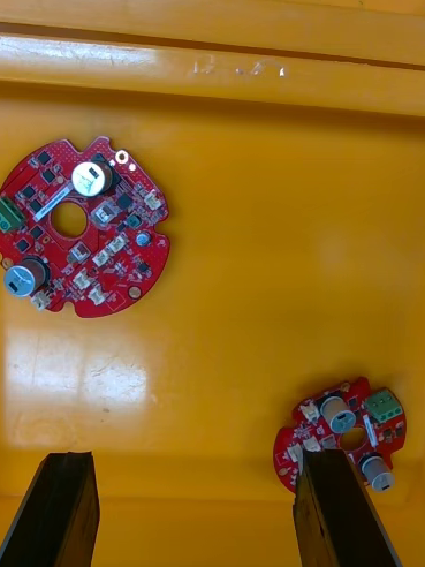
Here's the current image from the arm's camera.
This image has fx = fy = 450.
In this picture, how far from the camera is point (260, 144)? Tell me briefly.
8.8 inches or so.

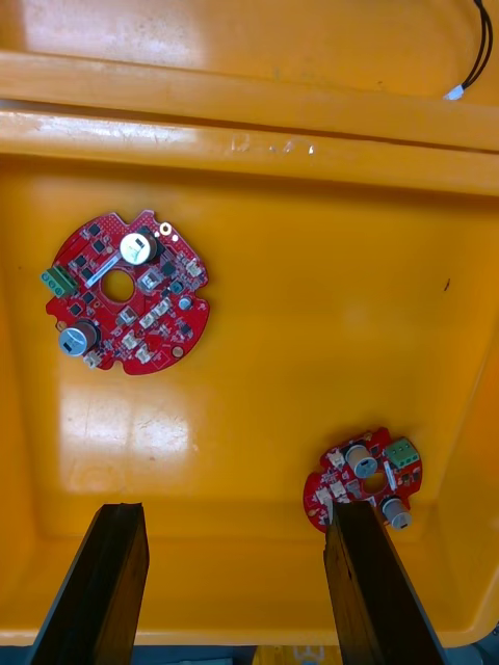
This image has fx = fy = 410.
In this picture, how far from the camera is point (198, 275)? Tell me briefly.
8.7 inches or so.

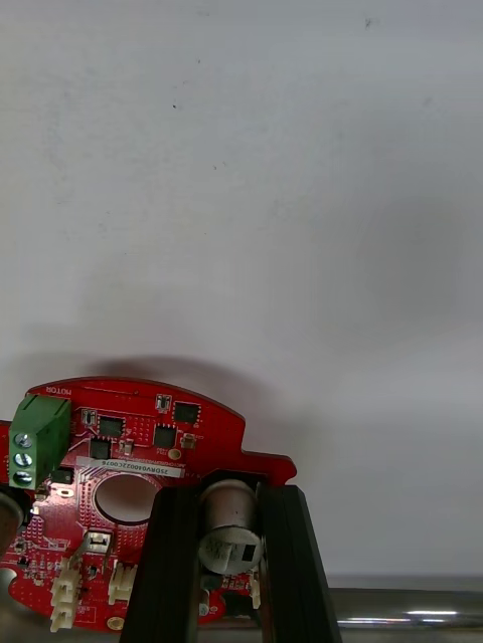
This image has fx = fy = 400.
In this picture, how far from the camera is point (98, 399)? Tell me briefly.
3.9 inches or so.

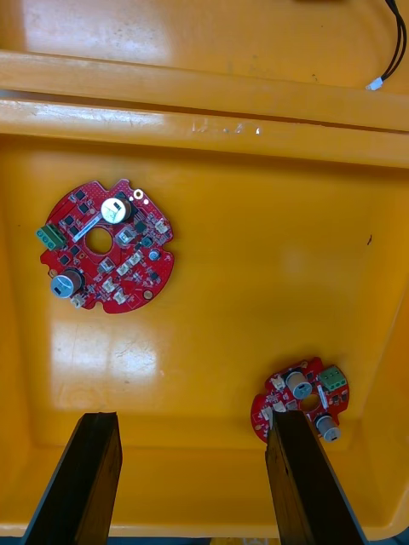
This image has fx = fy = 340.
In this picture, how far from the camera is point (74, 79)? Tell me briefly.
5.6 inches or so.

